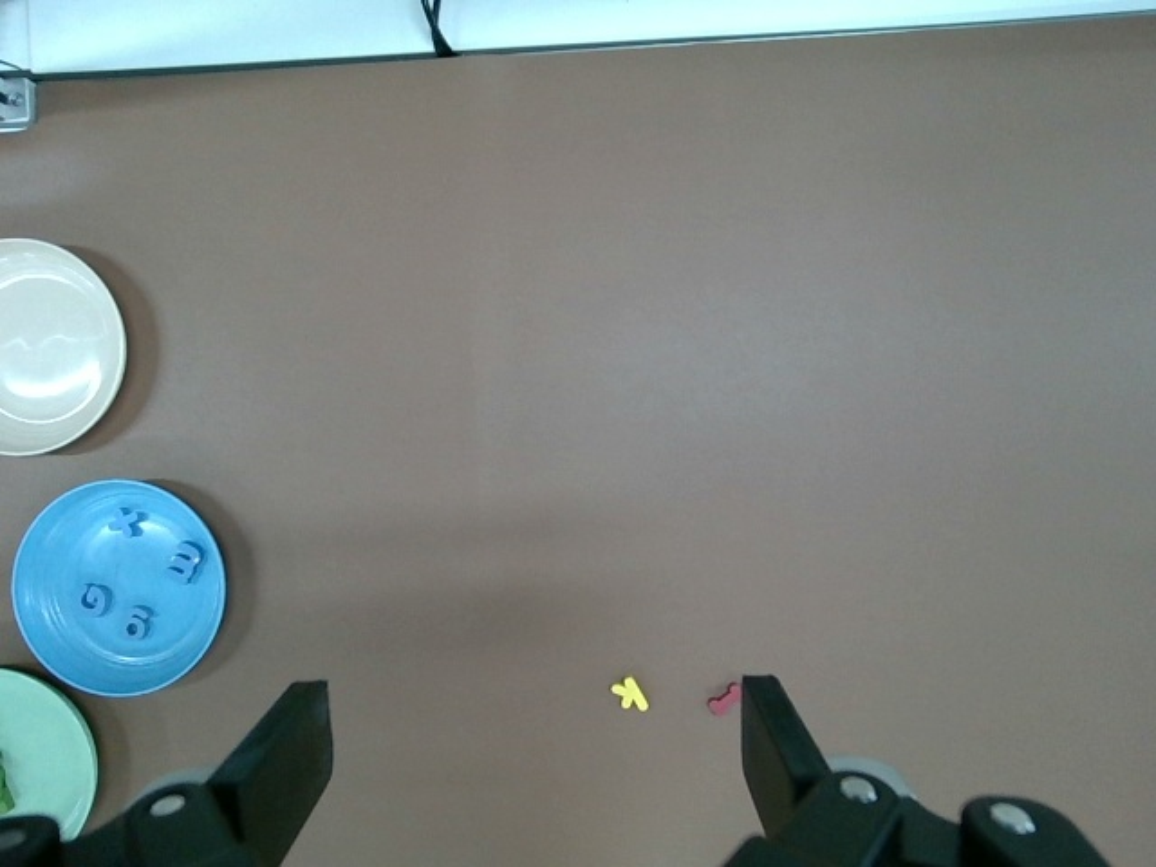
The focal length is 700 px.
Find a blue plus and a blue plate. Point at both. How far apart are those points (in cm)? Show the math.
Blue plus: at (127, 522), depth ~ 64.8 cm
Blue plate: at (118, 578), depth ~ 64.9 cm
Difference in the image plane ~ 5.3 cm
Depth difference = 64.9 - 64.8 = 0.1 cm
Straight-line distance = sqrt(difference in the image plane**2 + depth difference**2) = sqrt(5.3**2 + 0.1**2) = 5.3 cm
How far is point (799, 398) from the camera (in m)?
0.63
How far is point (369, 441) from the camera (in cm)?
64.5
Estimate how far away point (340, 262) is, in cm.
64.5
